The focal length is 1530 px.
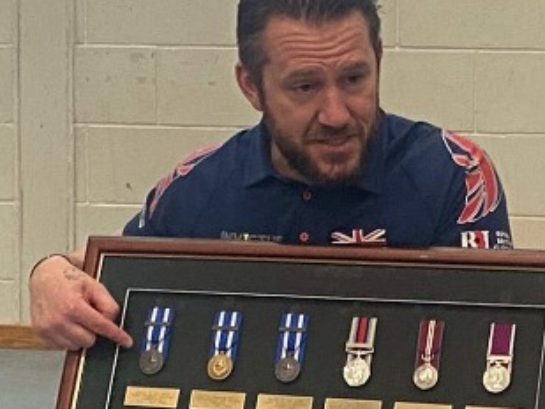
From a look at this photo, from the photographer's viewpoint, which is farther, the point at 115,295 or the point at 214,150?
the point at 214,150

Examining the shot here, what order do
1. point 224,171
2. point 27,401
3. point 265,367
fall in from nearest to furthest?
point 265,367
point 224,171
point 27,401

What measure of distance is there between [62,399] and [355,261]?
0.38 metres

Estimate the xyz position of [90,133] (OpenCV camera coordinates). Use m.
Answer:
(-0.62, -0.24, 5.23)

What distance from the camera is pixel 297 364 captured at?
5.66ft

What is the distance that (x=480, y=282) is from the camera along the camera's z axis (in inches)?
67.6

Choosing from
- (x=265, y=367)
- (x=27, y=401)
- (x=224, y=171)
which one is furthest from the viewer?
(x=27, y=401)

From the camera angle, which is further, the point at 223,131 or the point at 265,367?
the point at 223,131

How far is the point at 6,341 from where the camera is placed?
17.6ft

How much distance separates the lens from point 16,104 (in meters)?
5.28

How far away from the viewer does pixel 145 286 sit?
184cm

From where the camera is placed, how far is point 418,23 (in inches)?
194

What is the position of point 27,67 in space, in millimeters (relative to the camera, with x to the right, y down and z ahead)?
(-840, -468, 5239)

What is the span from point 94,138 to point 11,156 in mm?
308

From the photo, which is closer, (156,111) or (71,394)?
(71,394)

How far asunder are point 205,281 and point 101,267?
0.47 feet

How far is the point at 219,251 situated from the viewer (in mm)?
1829

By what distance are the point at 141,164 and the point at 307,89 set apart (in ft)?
10.4

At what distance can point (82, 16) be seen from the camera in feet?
17.1

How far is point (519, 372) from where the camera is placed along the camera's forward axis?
1650 millimetres

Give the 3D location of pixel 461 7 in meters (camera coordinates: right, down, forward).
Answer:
(0.61, -0.63, 4.90)

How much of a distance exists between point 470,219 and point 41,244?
3.33 metres

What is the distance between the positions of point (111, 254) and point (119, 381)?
0.18m
